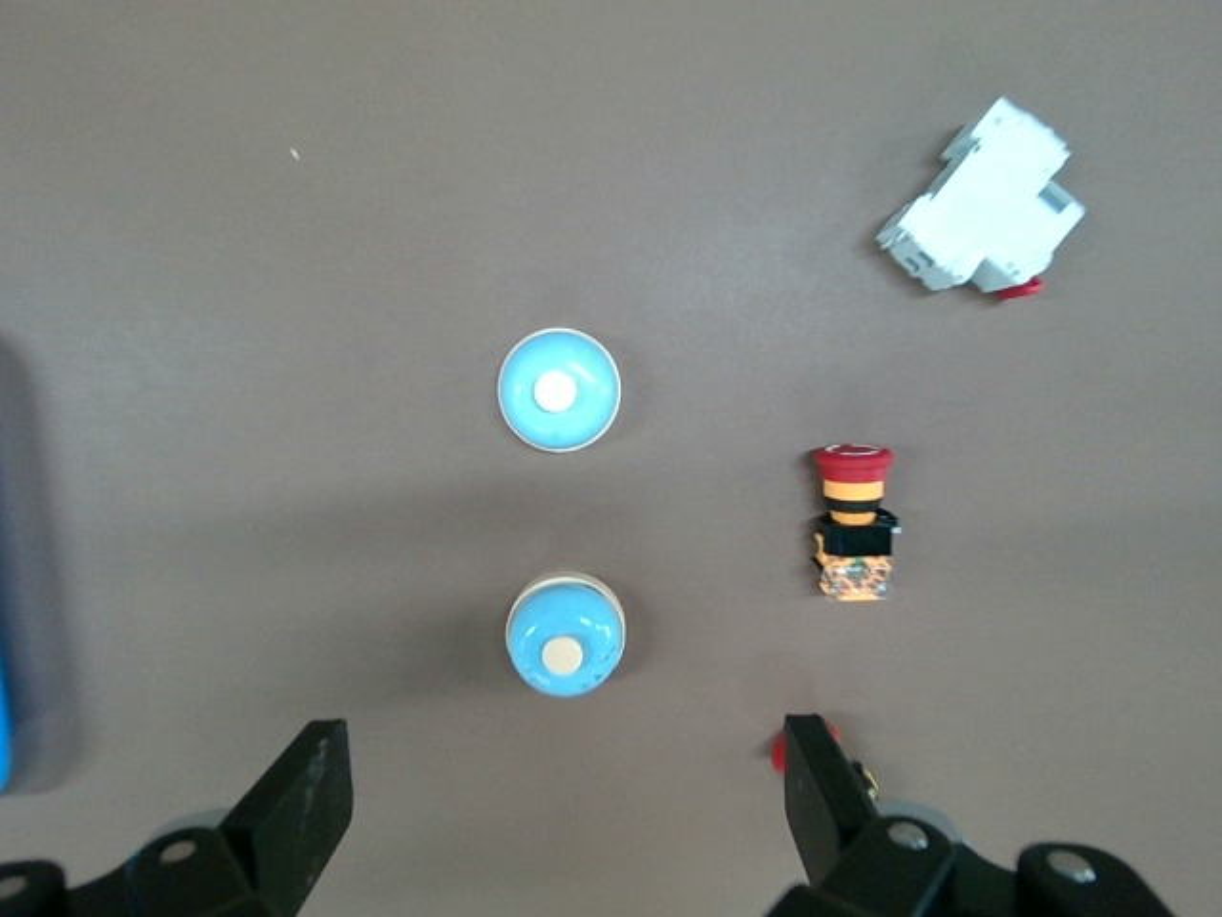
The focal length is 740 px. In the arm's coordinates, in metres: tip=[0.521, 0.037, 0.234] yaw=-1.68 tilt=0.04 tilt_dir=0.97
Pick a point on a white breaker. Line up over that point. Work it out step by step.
White breaker: at (980, 201)
Going straight down, the gripper lands at: (608, 529)
Error right in the image: about 0.177 m
Error up in the image: about 0.159 m
Image right, in the arm's axes = (cos(yaw), sin(yaw)) = (cos(-1.68), sin(-1.68)) = (-0.109, -0.994)
Image up, in the arm's axes = (-sin(yaw), cos(yaw)) = (0.994, -0.109)
Move = error right * image right + error up * image up = 0.177 * (-0.109, -0.994) + 0.159 * (0.994, -0.109) = (0.139, -0.193) m
New position = tip + move = (0.521, 0.037) + (0.139, -0.193) = (0.660, -0.156) m
Length of the move = sqrt(0.139^2 + (-0.193)^2) = 0.238 m
Lined up to begin with (within 0.02 m)? 0.238 >= 0.02, so no
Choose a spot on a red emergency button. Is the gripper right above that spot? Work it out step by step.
Red emergency button: at (850, 520)
Going straight down, the gripper lands at: (608, 529)
Error right in the image: about 0.122 m
Error up in the image: about 0.009 m
Image right, in the arm's axes = (cos(yaw), sin(yaw)) = (cos(-1.68), sin(-1.68)) = (-0.109, -0.994)
Image up, in the arm's axes = (-sin(yaw), cos(yaw)) = (0.994, -0.109)
Move = error right * image right + error up * image up = 0.122 * (-0.109, -0.994) + 0.009 * (0.994, -0.109) = (-0.004, -0.122) m
New position = tip + move = (0.521, 0.037) + (-0.004, -0.122) = (0.517, -0.085) m
Length of the move = sqrt((-0.004)^2 + (-0.122)^2) = 0.122 m
Lined up (within 0.02 m)? 0.122 >= 0.02, so no
